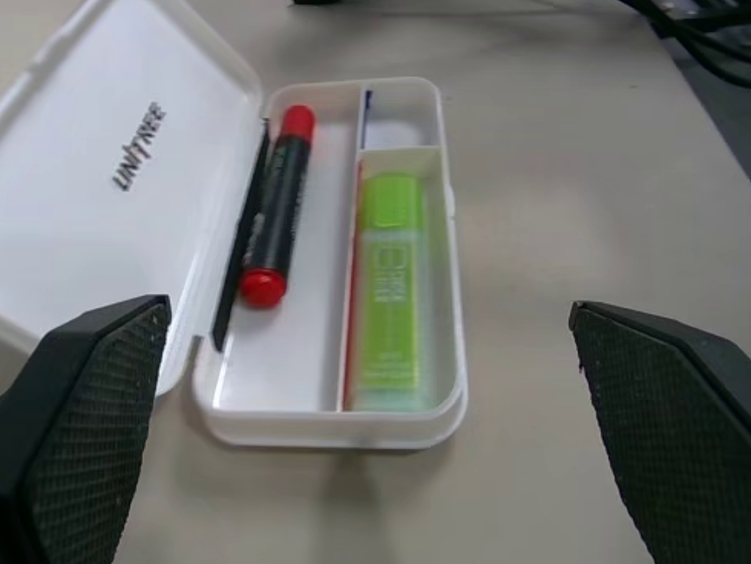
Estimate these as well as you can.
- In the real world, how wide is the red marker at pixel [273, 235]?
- Roughly 1.6 cm
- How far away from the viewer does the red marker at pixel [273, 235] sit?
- Roughly 23.4 cm
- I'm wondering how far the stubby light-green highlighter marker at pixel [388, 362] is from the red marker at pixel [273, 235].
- Roughly 7.0 cm
